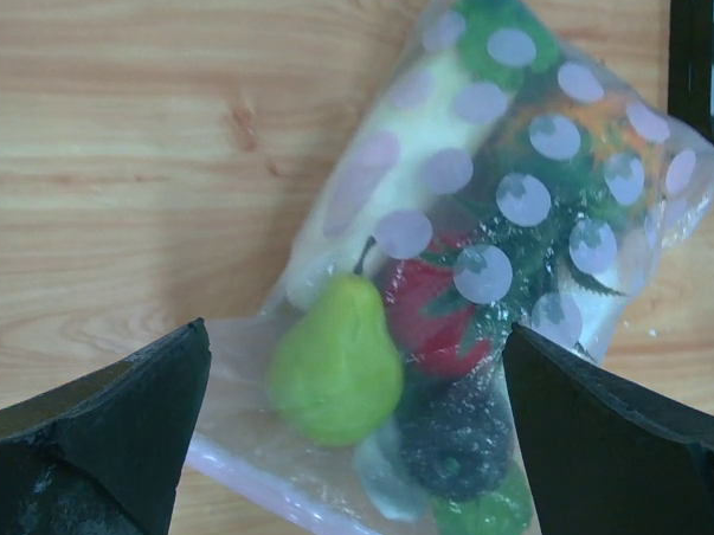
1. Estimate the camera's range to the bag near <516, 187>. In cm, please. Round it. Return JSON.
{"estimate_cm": 24}
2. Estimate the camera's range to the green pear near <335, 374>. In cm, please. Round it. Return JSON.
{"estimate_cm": 24}
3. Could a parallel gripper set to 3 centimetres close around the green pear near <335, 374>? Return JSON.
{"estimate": false}
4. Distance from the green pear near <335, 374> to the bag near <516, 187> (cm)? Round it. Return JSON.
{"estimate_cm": 12}
